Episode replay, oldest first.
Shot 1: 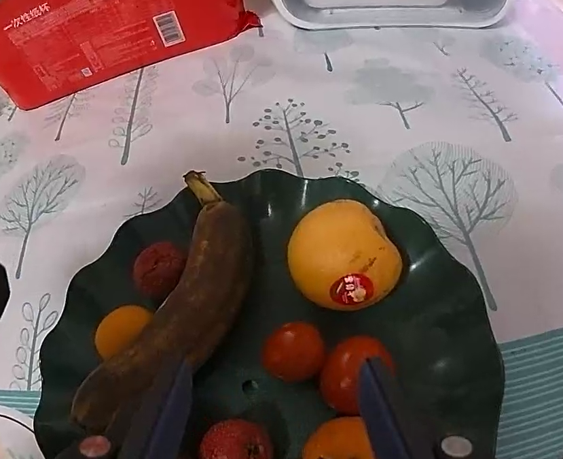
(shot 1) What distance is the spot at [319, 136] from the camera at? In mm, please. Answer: 299 mm
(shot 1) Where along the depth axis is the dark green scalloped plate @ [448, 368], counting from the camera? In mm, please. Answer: 176 mm
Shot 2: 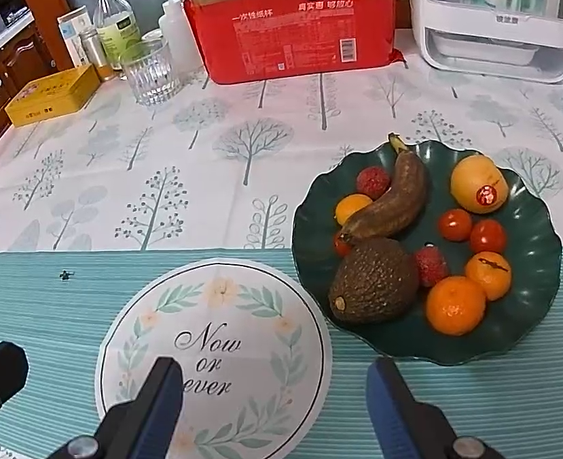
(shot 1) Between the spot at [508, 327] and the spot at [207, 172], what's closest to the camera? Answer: the spot at [508, 327]
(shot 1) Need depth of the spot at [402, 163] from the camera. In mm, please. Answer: 273 mm
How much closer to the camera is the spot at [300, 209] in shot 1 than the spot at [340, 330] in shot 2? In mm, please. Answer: 62 mm
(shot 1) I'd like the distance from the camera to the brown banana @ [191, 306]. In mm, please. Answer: 191 mm
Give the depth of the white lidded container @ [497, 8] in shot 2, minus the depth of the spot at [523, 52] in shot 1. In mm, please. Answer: 114 mm
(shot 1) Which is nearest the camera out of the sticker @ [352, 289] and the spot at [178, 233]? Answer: the sticker @ [352, 289]
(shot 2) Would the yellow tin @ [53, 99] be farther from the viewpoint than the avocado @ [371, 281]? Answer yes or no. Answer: yes
